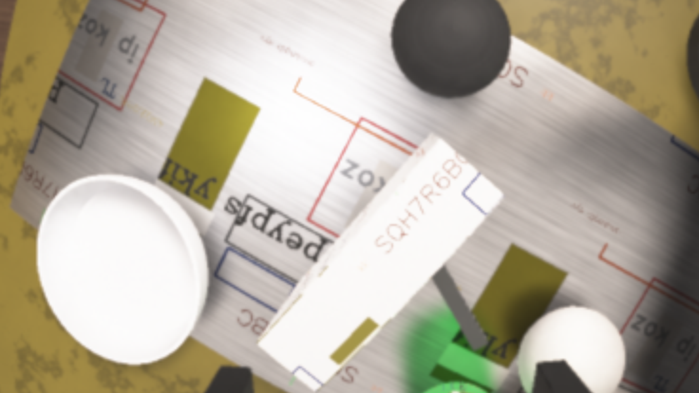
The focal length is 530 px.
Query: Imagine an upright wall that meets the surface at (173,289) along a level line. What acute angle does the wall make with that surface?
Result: 90°
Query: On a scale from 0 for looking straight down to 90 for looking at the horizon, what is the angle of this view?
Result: 11°
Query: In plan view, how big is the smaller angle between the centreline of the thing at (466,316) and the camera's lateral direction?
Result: 60°
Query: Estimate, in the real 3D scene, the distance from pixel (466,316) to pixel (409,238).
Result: 11.9 cm
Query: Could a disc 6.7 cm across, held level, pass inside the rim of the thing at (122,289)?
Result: yep
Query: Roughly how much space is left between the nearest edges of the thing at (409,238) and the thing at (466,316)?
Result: 0.4 cm
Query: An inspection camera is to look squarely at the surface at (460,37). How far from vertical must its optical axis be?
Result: 9°
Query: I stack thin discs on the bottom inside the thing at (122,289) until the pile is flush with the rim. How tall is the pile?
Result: 3.1 cm
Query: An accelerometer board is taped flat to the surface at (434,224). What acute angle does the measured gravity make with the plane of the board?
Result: 90°
